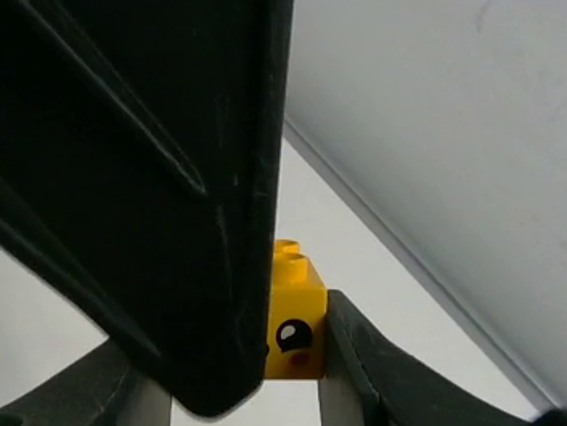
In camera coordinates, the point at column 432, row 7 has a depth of 60.9 cm.
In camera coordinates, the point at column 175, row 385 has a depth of 9.6 cm.
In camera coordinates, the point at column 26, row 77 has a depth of 8.0 cm.
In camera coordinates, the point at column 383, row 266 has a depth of 60.4 cm.
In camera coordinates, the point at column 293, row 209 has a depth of 61.3 cm.
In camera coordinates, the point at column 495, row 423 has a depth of 7.5 cm.
